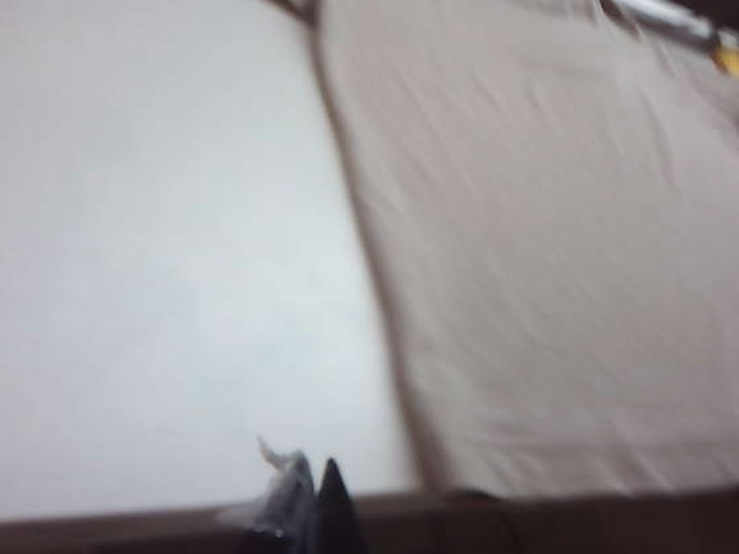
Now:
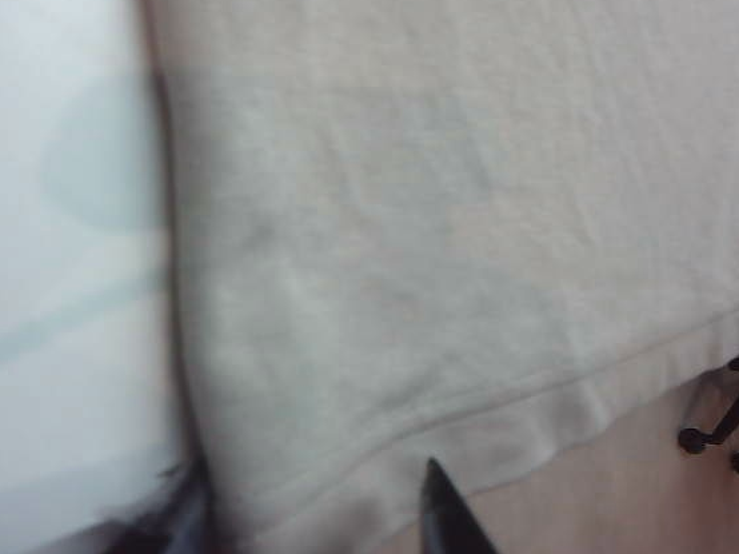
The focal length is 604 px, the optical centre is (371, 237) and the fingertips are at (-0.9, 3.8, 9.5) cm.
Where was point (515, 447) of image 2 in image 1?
[592, 475]
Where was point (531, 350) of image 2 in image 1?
[591, 429]
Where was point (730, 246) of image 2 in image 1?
out of view
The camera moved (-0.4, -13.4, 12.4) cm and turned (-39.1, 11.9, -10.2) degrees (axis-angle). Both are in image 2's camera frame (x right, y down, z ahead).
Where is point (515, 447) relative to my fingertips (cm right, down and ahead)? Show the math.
In image 1: (592, 475)
Lens distortion: small
Corrected for the turn = (592, 475) rotated by (39.1, -11.9, 10.2) degrees = (444, 67)
Shift in y = 67 − 447 = -380 px
Pixels from centre = 67 − 237 = -170 px
Depth = (focal length × move down − pixels from centre × move ahead) / shift = (604 × (-13.4) − (-170) × 12.4) / (-380) = (-8093.6 − (-2108)) / (-380) = -5985.6 / (-380) = 15.8 cm
Right of the camera = (x − centre x) × depth / focal length = (515 − 371) × 15.8 / 604 = 3.8 cm
Down from the camera = (y − centre y) × depth / focal length = (447 − 237) × 15.8 / 604 = 5.5 cm
From the fingertips = (right, down, depth) − fingertips = (3.8, 5.5, 15.8) − (-0.9, 3.8, 9.5) = (4.7, 1.7, 6.3) cm
Would the fingertips close on that exact spot? no
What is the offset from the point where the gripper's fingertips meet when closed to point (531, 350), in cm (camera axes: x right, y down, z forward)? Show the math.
In image 1: (591, 429)
Lens distortion: small
Corrected for the turn = (591, 429) rotated by (39.1, -11.9, 10.2) degrees = (456, 26)
Shift in y = 26 − 350 = -324 px
Pixels from centre = 26 − 237 = -211 px
Depth = (focal length × move down − pixels from centre × move ahead) / shift = (604 × (-13.4) − (-211) × 12.4) / (-324) = (-8093.6 − (-2616.4)) / (-324) = -5477.2 / (-324) = 16.9 cm
Right of the camera = (x − centre x) × depth / focal length = (531 − 371) × 16.9 / 604 = 4.5 cm
Down from the camera = (y − centre y) × depth / focal length = (350 − 237) × 16.9 / 604 = 3.2 cm
From the fingertips = (right, down, depth) − fingertips = (4.5, 3.2, 16.9) − (-0.9, 3.8, 9.5) = (5.4, -0.6, 7.4) cm
Would the fingertips close on that exact spot? no
